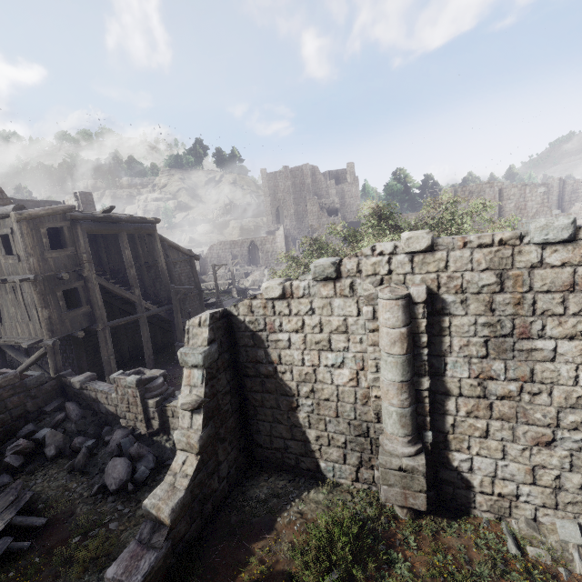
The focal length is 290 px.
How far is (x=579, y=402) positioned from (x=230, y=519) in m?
8.33

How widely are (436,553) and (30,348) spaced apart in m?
21.9

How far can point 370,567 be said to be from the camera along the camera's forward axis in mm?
6039

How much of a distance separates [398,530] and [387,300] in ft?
17.5

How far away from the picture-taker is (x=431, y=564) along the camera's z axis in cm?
598

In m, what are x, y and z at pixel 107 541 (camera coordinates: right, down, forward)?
(-4.50, 6.15, 7.14)

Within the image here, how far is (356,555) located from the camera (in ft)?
20.7

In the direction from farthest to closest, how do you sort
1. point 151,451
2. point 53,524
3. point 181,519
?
point 151,451
point 53,524
point 181,519

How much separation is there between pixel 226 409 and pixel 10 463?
25.7 ft

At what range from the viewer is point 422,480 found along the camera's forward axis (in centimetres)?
646

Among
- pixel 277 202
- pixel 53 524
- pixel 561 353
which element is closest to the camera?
pixel 561 353

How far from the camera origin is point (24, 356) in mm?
14109

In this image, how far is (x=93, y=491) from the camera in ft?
28.8

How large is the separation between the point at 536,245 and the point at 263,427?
8.22 metres

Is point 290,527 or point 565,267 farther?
point 290,527

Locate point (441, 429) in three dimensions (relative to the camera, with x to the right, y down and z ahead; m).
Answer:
(3.56, 3.28, 6.89)

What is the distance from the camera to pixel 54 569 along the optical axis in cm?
673

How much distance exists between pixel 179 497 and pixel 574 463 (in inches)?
330

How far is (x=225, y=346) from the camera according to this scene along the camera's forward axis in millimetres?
8398

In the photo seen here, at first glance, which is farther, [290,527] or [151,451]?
[151,451]

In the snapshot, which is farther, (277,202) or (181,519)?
(277,202)

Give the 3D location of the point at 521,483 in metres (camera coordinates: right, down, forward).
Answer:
(5.08, 4.24, 6.42)

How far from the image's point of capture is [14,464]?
378 inches
